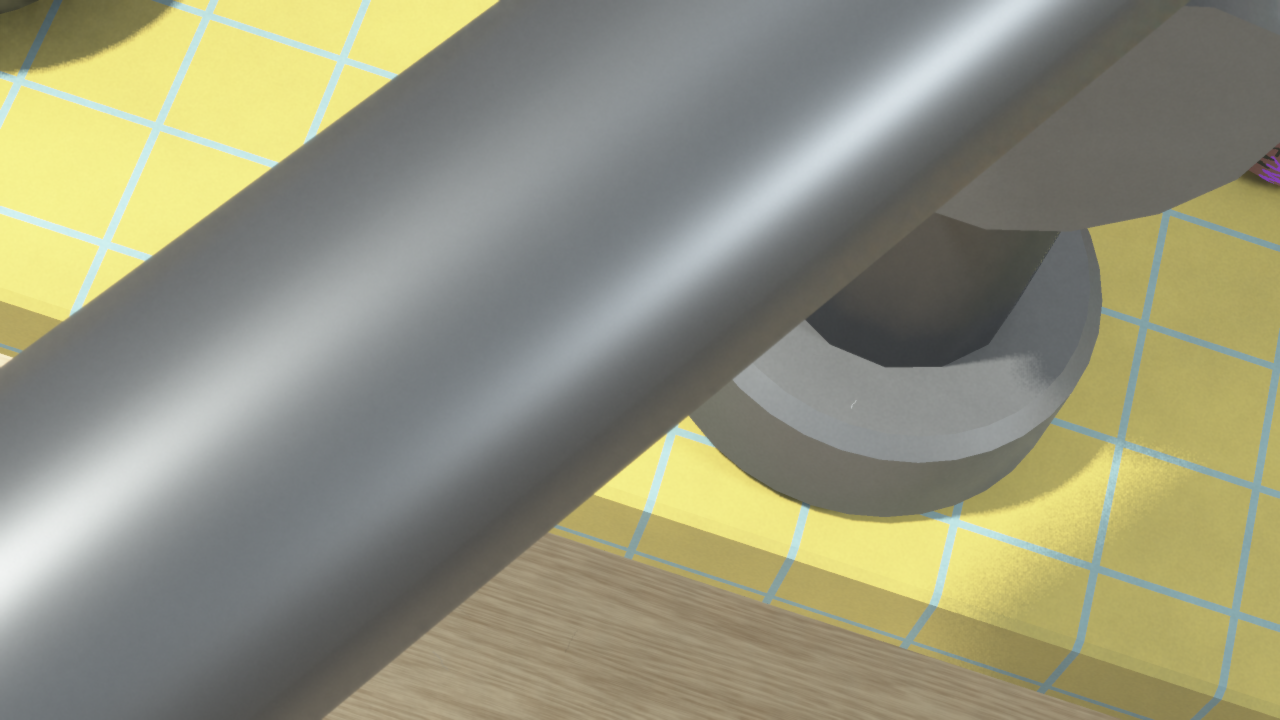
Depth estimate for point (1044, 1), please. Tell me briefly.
I'd estimate 31.7 cm.
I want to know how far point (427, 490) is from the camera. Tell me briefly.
Its depth is about 28.5 cm.
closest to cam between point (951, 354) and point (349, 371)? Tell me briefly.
Point (349, 371) is nearer the lens.
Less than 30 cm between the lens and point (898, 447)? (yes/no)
No
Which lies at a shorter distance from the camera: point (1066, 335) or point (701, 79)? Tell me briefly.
I'd say point (701, 79).
